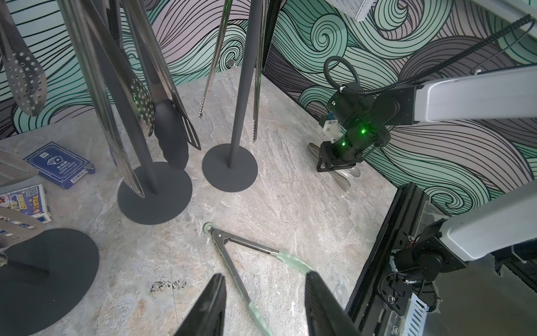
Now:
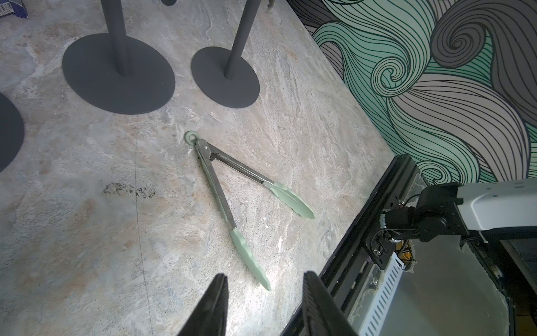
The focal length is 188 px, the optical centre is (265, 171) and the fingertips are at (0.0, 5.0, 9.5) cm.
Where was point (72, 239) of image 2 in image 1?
[133, 335]
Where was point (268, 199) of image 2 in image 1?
[277, 266]
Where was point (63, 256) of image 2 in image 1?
out of view
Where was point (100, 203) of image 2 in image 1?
[149, 301]
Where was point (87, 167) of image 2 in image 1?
[138, 274]
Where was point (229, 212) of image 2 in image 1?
[243, 289]
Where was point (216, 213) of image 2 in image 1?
[234, 290]
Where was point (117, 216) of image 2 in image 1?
[161, 309]
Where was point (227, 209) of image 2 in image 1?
[241, 286]
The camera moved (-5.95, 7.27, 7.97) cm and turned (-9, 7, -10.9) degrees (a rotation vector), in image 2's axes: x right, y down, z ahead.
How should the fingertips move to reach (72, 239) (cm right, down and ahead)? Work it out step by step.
Same point in image 1: (133, 335)
Lens distortion: small, but non-square pixels can throw off triangulation
Depth: about 20.7 cm
Right of the camera: about -21.3 cm
Down from the camera: about 7.0 cm
Offset = (right, down, depth) - fingertips = (-21.3, 7.0, 20.7) - (0.0, 5.0, 9.5) = (-21.3, 2.0, 11.2) cm
Between the fingers? no
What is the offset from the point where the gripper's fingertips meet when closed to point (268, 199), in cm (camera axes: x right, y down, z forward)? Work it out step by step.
Same point in image 1: (277, 266)
Lens distortion: small, but non-square pixels can throw off triangulation
Depth: about 33.5 cm
Right of the camera: about 0.6 cm
Down from the camera: about 4.7 cm
Offset = (right, down, depth) - fingertips = (0.6, 4.7, 33.5) - (0.0, 5.0, 9.5) = (0.6, -0.3, 24.0) cm
Between the fingers? no
